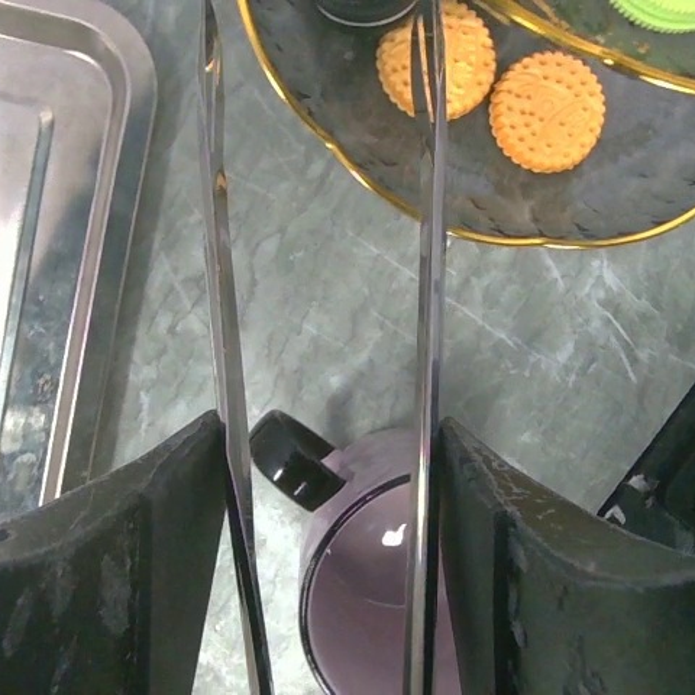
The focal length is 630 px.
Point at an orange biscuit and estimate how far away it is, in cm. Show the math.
Location: (549, 104)
Opposite edges: (506, 154), (590, 70)
Size in pixels = √((590 − 506)² + (154 − 70)²) = 119 px
Physical size ≈ 4.8 cm
Depth = focal length × physical size ÷ size in pixels = 630 × 4.8 ÷ 119 = 25.4 cm
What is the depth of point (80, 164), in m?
0.251
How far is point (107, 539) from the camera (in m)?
0.076
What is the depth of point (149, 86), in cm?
24.5
